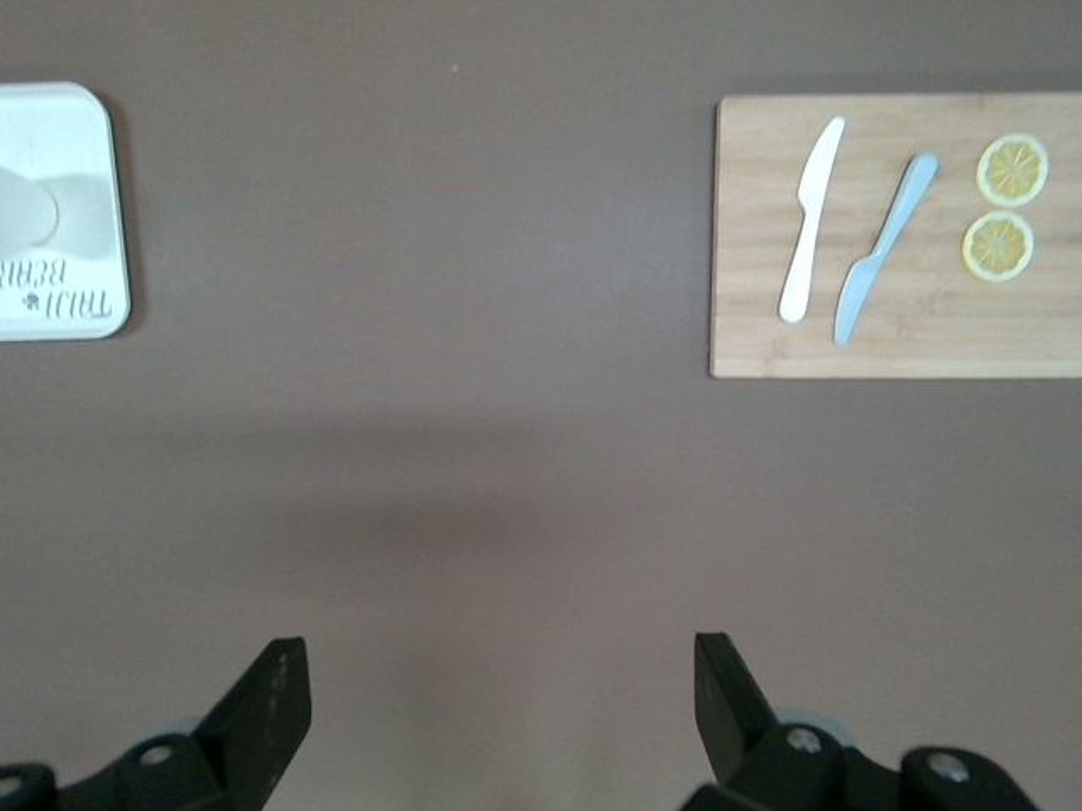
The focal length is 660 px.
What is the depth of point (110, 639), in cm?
64.5
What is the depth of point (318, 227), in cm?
58.7
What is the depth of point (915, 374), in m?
0.577
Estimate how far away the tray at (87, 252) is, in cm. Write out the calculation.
Real size ≈ 22.5 cm
Edge pixels: (65, 83), (65, 338)
Apparent size = 338 - 83 = 255 px
Depth = focal length × real size / apparent size = 660 × 22.5 / 255 = 58.2 cm
